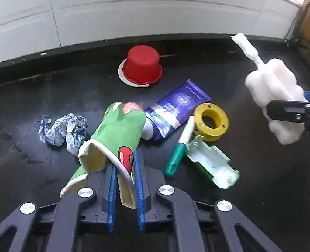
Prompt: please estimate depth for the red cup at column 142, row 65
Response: 274 mm

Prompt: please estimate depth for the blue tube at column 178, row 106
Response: 279 mm

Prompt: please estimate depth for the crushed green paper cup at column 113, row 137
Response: 126 mm

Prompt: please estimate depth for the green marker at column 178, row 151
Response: 240 mm

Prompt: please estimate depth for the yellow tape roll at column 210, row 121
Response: 288 mm

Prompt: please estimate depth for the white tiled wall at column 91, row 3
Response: 226 mm

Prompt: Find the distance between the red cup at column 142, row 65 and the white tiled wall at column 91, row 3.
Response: 128 mm

